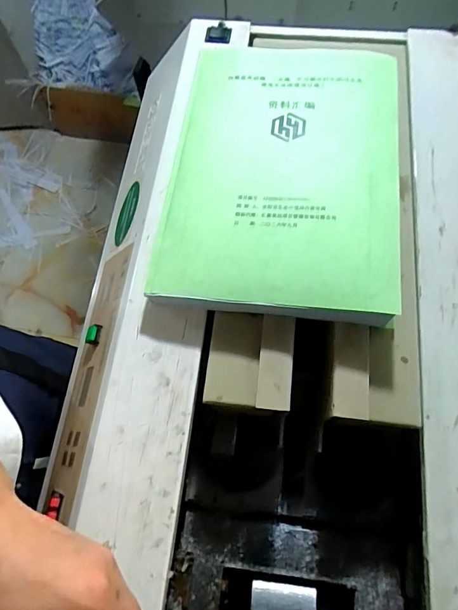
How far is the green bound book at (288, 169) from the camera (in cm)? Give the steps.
Opposite edges: (272, 49), (272, 313)
True size ~ 25.2 cm
Size in pixels = 313 - 49 = 264 px
Focal length ~ 410 px
Depth = focal length * true size / size in pixels = 410 * 25.2 / 264 = 39.1 cm
